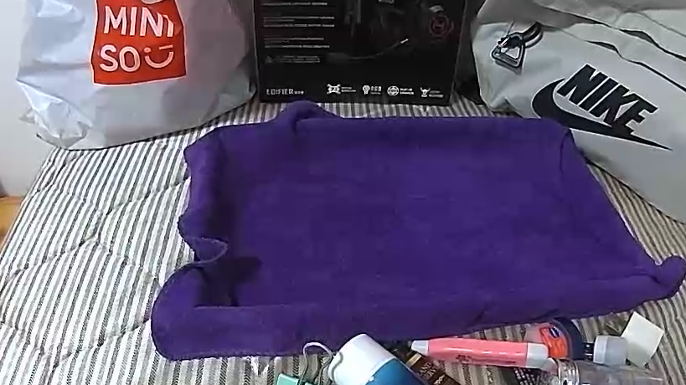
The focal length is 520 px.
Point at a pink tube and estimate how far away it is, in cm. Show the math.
Pixel: (466, 351)
Opposite edges: (410, 346), (550, 356)
Size in the image = √((550 - 410)² + (356 - 346)²) = 140 px
Physical size ≈ 9.2 cm
Distance from the camera = focal length · physical size / size in the image = 520 · 9.2 / 140 = 34.2 cm
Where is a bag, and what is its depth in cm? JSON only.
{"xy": [131, 33], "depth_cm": 37.8}
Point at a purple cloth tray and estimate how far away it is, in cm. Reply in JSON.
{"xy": [322, 226], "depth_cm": 40.5}
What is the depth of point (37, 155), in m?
0.672
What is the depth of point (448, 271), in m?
0.378
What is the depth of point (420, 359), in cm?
32.2
